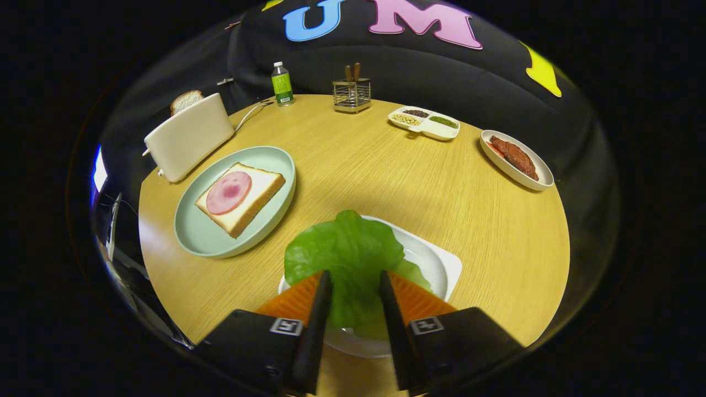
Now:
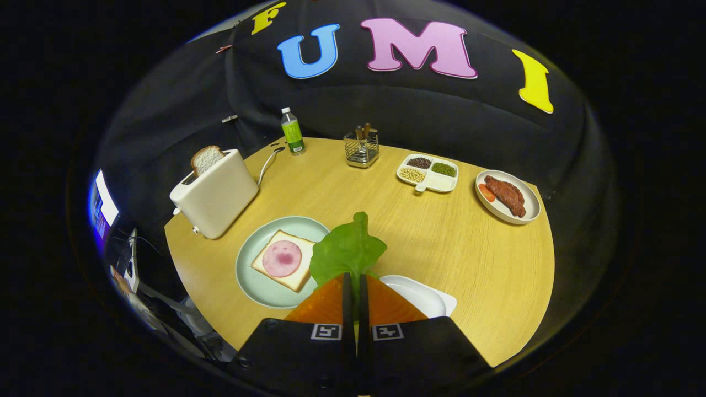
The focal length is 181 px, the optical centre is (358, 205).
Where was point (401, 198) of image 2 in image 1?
[390, 139]
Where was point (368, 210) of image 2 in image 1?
[347, 146]
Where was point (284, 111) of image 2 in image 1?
[276, 65]
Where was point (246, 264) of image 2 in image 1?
[191, 203]
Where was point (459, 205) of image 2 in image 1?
[461, 154]
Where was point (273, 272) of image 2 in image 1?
[213, 208]
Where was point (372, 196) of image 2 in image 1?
[355, 134]
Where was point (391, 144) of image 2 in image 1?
[387, 99]
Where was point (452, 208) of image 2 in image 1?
[453, 156]
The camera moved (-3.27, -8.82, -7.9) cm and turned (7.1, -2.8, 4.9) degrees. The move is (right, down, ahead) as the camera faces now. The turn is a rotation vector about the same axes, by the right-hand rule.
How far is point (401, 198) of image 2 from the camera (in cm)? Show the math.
Same point in image 1: (390, 139)
Lens distortion: too large to triangulate
Depth by eye: about 40.5 cm
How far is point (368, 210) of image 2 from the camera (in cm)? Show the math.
Same point in image 1: (347, 146)
Lens distortion: too large to triangulate
Depth by eye: about 38.7 cm
